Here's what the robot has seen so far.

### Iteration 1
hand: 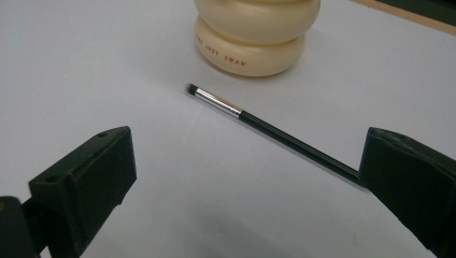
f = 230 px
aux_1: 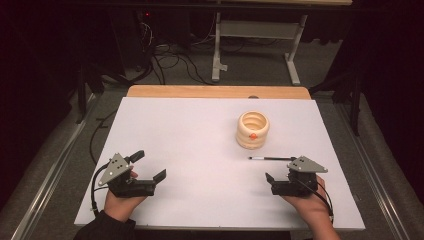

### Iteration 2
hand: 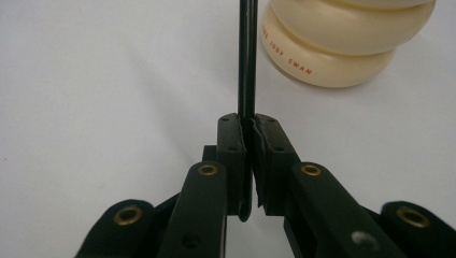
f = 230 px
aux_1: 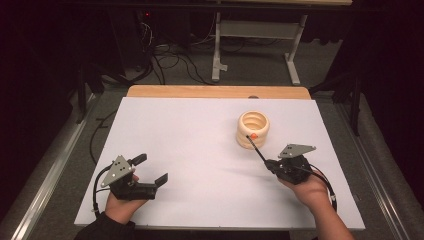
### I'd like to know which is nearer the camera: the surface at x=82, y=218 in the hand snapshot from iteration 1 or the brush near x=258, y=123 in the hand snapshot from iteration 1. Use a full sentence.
In the comparison between the surface at x=82, y=218 in the hand snapshot from iteration 1 and the brush near x=258, y=123 in the hand snapshot from iteration 1, the closer to the camera is the surface at x=82, y=218 in the hand snapshot from iteration 1.

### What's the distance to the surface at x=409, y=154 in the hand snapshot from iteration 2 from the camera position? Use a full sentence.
The surface at x=409, y=154 in the hand snapshot from iteration 2 is at a depth of 0.156 m.


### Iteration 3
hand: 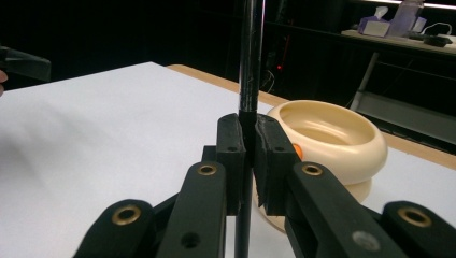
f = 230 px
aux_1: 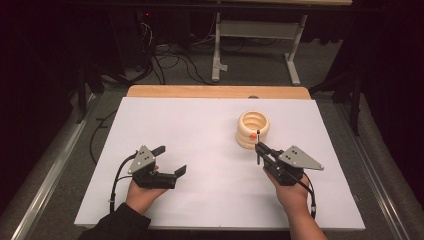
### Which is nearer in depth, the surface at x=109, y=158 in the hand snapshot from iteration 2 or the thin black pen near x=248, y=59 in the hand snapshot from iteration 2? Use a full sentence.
Looking at the surface at x=109, y=158 in the hand snapshot from iteration 2 and the thin black pen near x=248, y=59 in the hand snapshot from iteration 2, the camera sits closer to the thin black pen near x=248, y=59 in the hand snapshot from iteration 2.

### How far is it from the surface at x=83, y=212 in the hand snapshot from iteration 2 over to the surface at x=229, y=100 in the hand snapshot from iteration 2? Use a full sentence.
The real-world distance between the surface at x=83, y=212 in the hand snapshot from iteration 2 and the surface at x=229, y=100 in the hand snapshot from iteration 2 is approximately 0.114 m.

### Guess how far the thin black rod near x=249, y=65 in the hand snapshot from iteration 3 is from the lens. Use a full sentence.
The estimated depth of the thin black rod near x=249, y=65 in the hand snapshot from iteration 3 from the camera is 0.094 m.

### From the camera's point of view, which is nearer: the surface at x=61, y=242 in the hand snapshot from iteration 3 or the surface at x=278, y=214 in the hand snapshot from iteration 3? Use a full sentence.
From the camera's viewpoint, the closer of the surface at x=61, y=242 in the hand snapshot from iteration 3 and the surface at x=278, y=214 in the hand snapshot from iteration 3 is the surface at x=278, y=214 in the hand snapshot from iteration 3.

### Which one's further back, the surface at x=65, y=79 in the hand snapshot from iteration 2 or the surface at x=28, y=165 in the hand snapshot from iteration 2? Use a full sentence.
Of the two, the surface at x=65, y=79 in the hand snapshot from iteration 2 and the surface at x=28, y=165 in the hand snapshot from iteration 2, the farther is the surface at x=65, y=79 in the hand snapshot from iteration 2.

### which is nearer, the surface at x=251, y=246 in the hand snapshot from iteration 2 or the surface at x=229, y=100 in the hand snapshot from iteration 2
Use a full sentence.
Of the surface at x=251, y=246 in the hand snapshot from iteration 2 and the surface at x=229, y=100 in the hand snapshot from iteration 2, the lower depth value goes to the surface at x=251, y=246 in the hand snapshot from iteration 2.

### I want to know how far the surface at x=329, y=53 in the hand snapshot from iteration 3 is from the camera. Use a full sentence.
Seen from the camera, the surface at x=329, y=53 in the hand snapshot from iteration 3 lies at a depth of 1.531 m.

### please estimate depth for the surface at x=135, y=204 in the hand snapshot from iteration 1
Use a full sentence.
The distance from the camera to the surface at x=135, y=204 in the hand snapshot from iteration 1 is 0.133 m.

